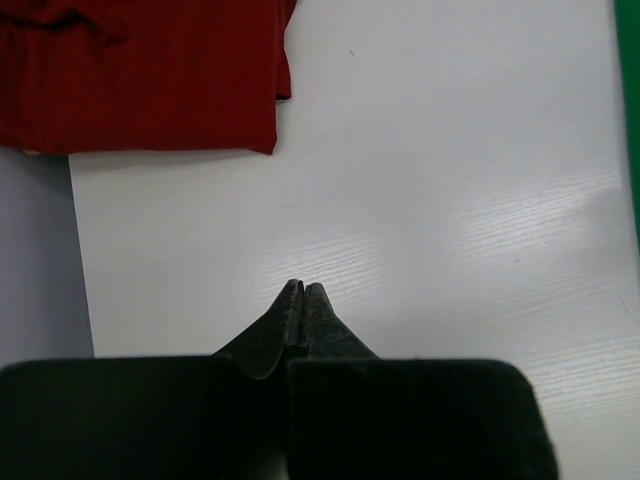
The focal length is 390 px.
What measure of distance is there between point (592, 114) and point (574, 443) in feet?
0.85

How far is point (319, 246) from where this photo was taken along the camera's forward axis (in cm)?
32.8

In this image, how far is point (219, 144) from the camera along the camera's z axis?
0.32 meters

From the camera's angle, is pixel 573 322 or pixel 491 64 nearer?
pixel 573 322

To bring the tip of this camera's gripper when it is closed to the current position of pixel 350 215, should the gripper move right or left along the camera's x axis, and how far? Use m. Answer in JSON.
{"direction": "right", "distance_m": 0.029}

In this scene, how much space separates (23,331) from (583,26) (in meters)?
0.53

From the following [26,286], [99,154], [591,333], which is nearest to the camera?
[591,333]

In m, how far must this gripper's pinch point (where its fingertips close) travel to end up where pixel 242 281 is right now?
0.19

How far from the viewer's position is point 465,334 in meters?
0.30

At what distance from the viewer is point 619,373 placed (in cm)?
28.8

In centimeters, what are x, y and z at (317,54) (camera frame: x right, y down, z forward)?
(-0.5, -17.3, 35.3)

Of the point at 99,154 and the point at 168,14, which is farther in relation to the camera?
the point at 99,154

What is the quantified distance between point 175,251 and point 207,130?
108mm

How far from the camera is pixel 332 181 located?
334 mm

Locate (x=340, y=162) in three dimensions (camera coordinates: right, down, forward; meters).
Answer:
(0.015, -0.071, 0.336)

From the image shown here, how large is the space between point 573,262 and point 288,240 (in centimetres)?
22.8

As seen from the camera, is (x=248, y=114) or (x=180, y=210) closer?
(x=248, y=114)

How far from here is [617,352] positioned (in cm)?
29.0

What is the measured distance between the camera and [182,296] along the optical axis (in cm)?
33.5

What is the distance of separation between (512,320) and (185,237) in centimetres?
27.8

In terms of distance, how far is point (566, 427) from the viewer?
28.7 centimetres

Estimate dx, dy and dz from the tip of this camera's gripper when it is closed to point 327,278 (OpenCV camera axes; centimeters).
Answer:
(1.0, 1.1, 17.3)

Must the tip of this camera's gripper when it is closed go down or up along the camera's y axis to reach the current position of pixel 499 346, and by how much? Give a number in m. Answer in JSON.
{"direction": "down", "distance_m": 0.062}

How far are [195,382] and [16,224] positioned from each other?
1.273 feet

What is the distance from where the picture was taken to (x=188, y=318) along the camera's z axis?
0.33 m

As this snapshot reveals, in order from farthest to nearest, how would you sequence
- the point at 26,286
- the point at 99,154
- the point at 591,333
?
1. the point at 99,154
2. the point at 26,286
3. the point at 591,333

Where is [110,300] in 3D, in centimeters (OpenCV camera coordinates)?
(-18.7, 4.8, 34.1)
